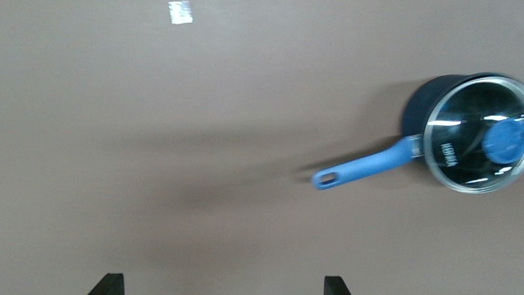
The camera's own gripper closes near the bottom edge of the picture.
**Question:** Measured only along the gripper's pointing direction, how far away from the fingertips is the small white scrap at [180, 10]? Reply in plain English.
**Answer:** Depth-wise, along the approach, the small white scrap at [180, 10] lies in front of the fingers by 35.3 centimetres.

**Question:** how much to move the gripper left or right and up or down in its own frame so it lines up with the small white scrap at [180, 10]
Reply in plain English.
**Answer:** Aligning the claw with the small white scrap at [180, 10] in the gripper's frame takes 8.7 centimetres to the left and 24.2 centimetres up.

